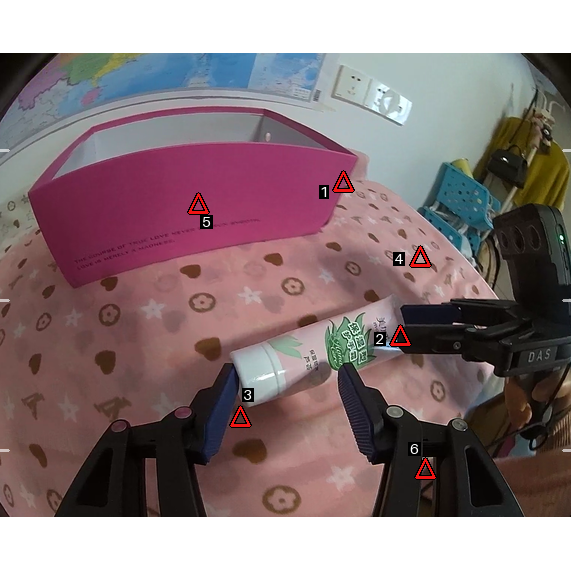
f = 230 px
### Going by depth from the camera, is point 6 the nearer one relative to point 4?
Yes.

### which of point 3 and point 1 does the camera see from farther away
Point 1.

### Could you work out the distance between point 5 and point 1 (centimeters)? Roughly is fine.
14cm.

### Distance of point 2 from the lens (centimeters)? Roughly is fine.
13cm.

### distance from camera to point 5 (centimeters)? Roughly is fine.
16cm.

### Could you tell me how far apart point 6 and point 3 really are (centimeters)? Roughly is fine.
14cm.

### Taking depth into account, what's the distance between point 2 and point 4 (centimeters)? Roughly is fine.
22cm.

